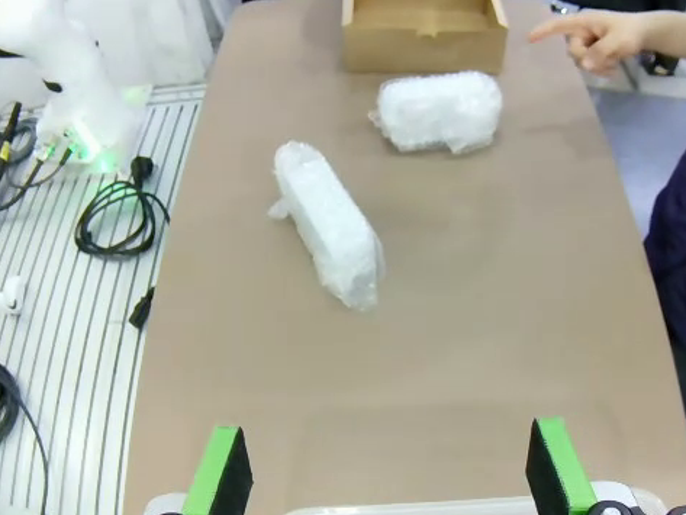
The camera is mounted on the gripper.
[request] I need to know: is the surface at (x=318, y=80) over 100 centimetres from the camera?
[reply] no
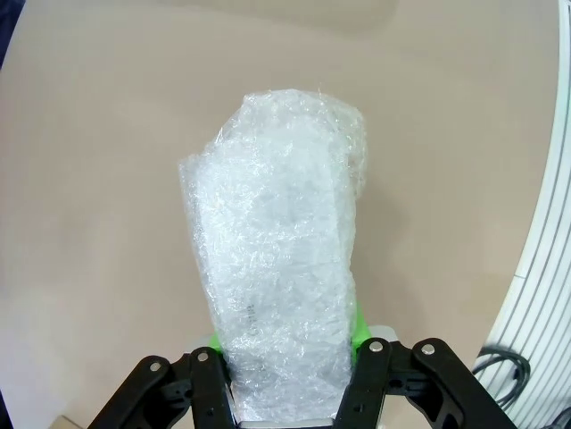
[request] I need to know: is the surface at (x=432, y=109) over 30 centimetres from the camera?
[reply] no
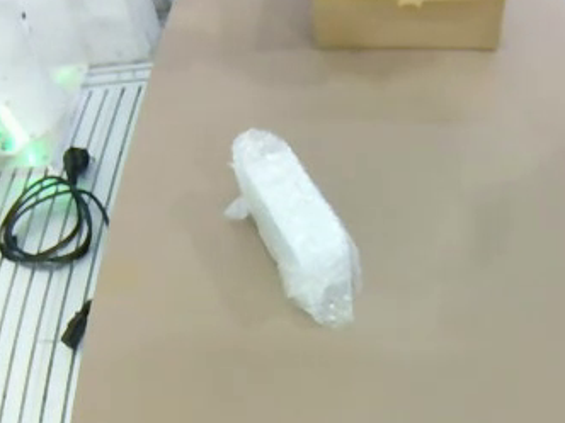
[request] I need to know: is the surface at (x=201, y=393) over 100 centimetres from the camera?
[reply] no
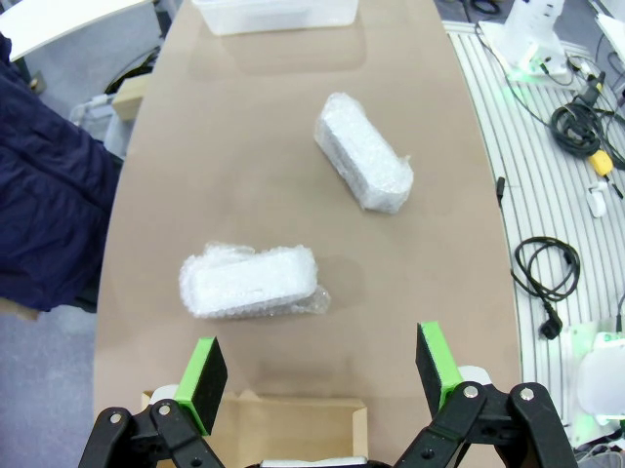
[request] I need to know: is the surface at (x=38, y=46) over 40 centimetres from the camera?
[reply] yes
